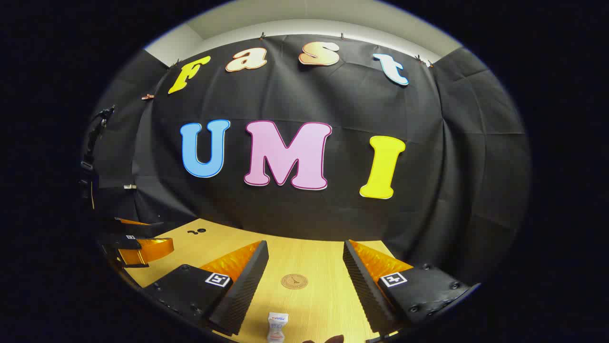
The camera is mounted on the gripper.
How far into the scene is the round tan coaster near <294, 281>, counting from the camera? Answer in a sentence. Its depth is about 40.4 cm.
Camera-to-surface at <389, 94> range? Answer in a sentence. It's 57.6 cm away.
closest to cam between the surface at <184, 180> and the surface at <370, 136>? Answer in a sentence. It's the surface at <370, 136>.
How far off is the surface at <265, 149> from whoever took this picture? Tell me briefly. Close to 66.5 cm.
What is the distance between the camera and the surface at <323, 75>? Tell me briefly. 58.4 cm, roughly.
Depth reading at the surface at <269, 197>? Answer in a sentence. The camera is 72.2 cm from the surface at <269, 197>.
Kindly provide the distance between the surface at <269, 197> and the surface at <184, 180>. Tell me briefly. 57.5 cm or so.
